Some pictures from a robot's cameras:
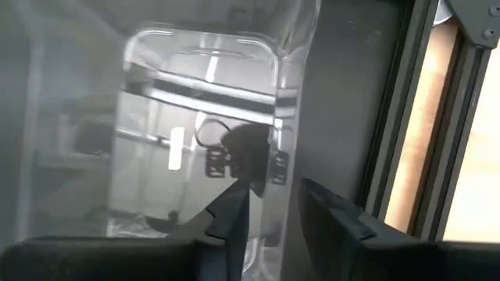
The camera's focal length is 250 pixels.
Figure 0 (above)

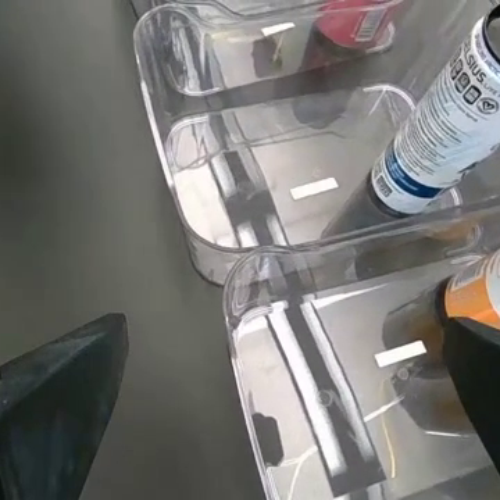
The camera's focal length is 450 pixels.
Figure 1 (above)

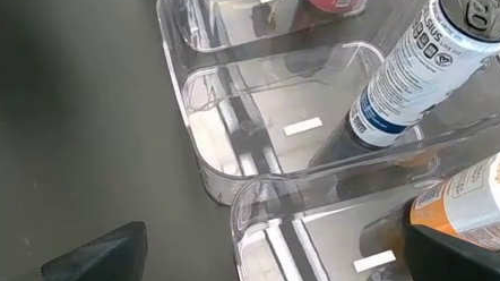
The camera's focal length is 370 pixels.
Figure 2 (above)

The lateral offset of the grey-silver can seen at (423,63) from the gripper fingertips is 0.11 m right.
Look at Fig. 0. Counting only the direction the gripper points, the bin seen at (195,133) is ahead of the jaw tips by 0.13 m.
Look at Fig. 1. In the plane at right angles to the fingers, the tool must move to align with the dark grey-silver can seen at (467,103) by 0.11 m right and 0.05 m up.
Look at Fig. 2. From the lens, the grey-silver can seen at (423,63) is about 0.25 m away.
